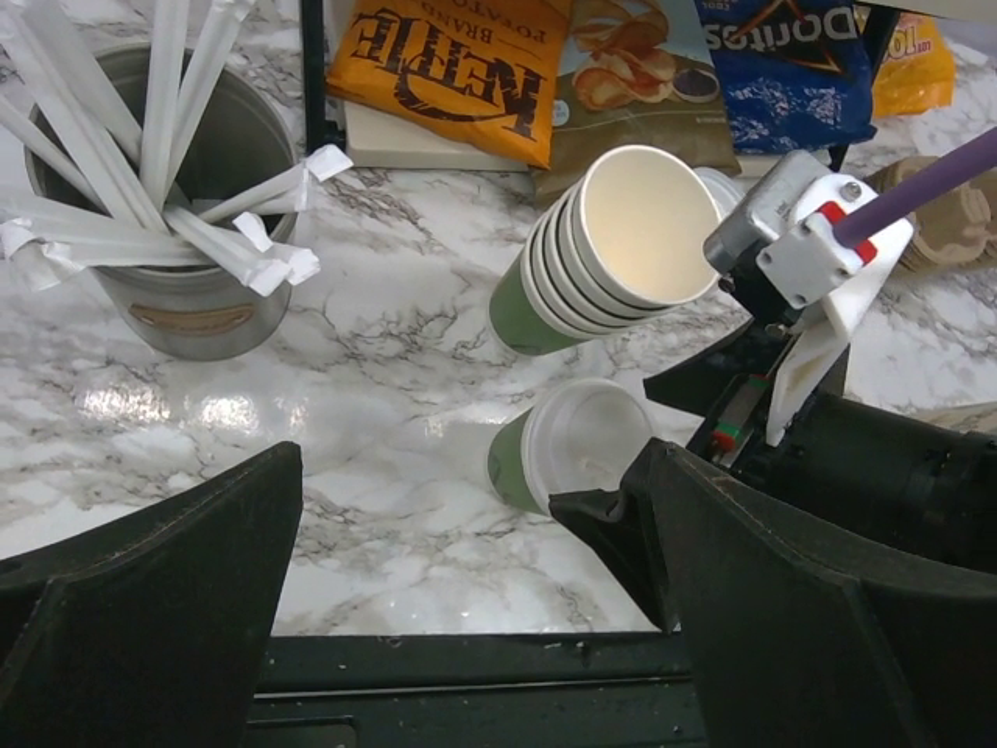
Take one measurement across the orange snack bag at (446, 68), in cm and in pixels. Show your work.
True size: about 15.7 cm
Edge pixels: (337, 53), (554, 83)
Size in the image = sqrt((554 - 337)^2 + (83 - 53)^2) = 219 px
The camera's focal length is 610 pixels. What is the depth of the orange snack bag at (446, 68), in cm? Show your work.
Distance = focal length * true size / size in the image = 610 * 15.7 / 219 = 43.7 cm
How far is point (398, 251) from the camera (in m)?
0.449
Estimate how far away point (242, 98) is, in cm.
28.6
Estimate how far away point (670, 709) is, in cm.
45.7
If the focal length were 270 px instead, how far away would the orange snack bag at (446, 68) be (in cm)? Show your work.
Distance = focal length * true size / size in the image = 270 * 15.7 / 219 = 19.4 cm
